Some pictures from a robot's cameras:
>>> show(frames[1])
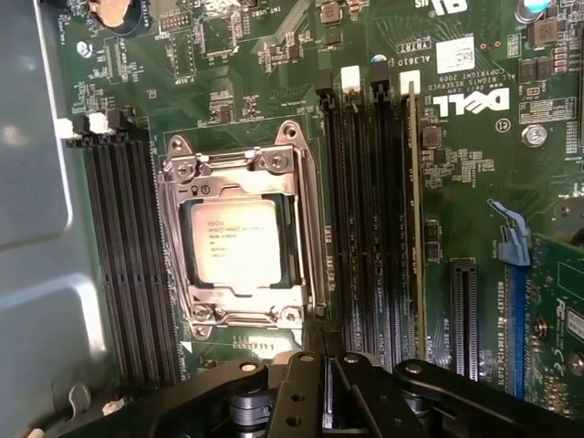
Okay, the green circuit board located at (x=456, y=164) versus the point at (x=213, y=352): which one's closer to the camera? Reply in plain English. That's the green circuit board located at (x=456, y=164).
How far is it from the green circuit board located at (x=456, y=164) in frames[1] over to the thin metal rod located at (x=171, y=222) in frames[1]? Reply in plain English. Somewhere around 12.9 centimeters.
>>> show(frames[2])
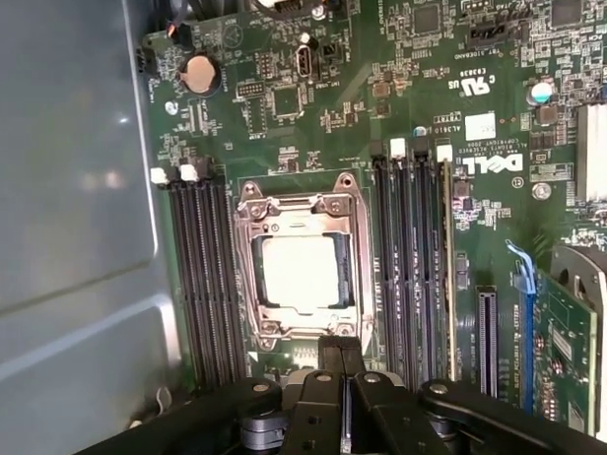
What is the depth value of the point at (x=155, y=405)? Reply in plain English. It's about 24.0 centimeters away.
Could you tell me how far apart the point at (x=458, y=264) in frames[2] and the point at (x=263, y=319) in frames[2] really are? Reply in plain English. The distance is about 11.3 centimeters.
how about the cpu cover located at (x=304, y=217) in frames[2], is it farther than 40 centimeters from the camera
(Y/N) N
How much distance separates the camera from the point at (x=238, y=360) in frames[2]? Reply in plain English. 24.3 centimeters from the camera.
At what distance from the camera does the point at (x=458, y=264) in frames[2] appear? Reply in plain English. Roughly 19.6 centimeters from the viewpoint.
